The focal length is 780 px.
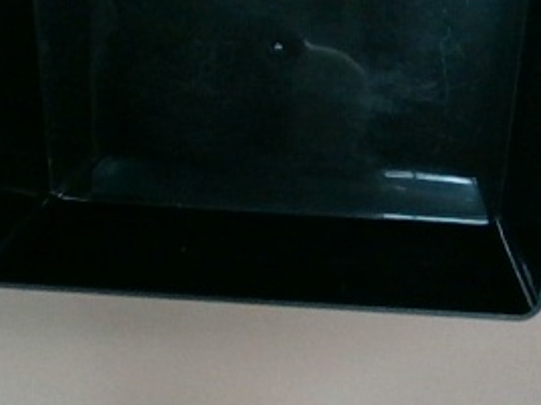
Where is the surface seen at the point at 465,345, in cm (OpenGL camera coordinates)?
(13.9, -10.2, -55.3)

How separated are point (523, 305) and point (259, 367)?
228 millimetres

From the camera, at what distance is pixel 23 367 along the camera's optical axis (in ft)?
1.998

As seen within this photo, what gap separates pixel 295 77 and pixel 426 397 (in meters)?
0.258

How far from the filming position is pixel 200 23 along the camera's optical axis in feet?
1.588

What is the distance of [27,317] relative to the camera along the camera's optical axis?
0.591 metres

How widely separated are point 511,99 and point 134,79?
240 mm

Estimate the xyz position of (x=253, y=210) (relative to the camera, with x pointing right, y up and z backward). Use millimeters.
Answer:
(-11, -5, -530)

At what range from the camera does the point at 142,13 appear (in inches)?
19.14

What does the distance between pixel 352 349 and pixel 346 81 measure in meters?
0.199

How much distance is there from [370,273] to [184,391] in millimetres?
214

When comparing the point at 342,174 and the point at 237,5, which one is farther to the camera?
the point at 342,174

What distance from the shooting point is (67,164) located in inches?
20.91

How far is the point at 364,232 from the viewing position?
50.3 centimetres

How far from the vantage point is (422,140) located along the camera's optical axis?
0.495m

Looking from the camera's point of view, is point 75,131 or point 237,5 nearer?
point 237,5

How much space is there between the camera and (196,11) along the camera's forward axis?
0.481 m

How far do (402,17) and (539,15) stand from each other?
0.269ft

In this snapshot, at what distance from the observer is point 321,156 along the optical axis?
50.9cm

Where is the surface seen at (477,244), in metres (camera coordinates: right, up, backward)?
(0.131, -0.027, -0.486)
